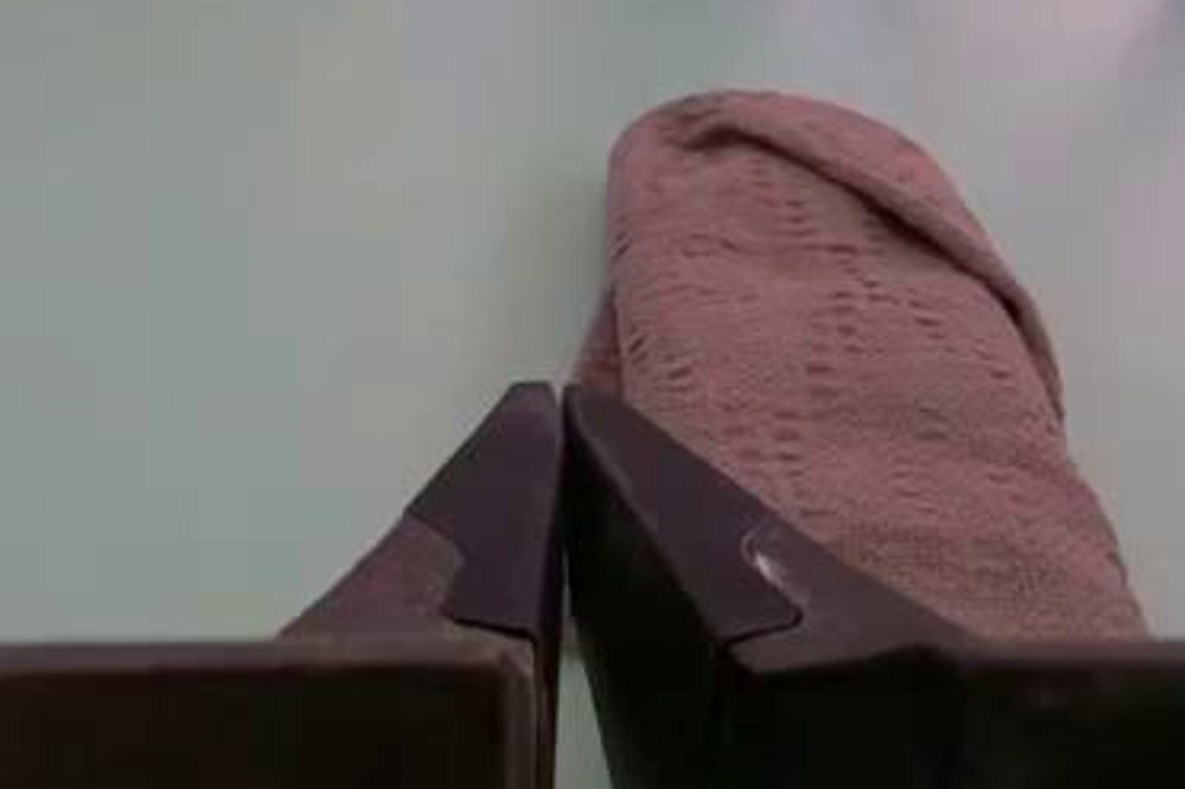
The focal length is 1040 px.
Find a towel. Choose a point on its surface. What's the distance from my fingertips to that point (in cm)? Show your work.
Where the fingertips would meet: at (558, 437), depth ≈ 11.0 cm
Towel: at (835, 340), depth ≈ 23.5 cm
Ahead = object depth - fingertip depth = 23.5 - 11.0 = 12.5 cm
Right of the fingertips ≈ 7.5 cm
Down from the fingertips ≈ 0.0 cm
Distance = sqrt(ahead^2 + right^2 + down^2) = sqrt(12.5^2 + 7.5^2 + 0.0^2) = 14.6 cm
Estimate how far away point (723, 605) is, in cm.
6.2
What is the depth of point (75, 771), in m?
0.04
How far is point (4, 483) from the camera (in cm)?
23.4
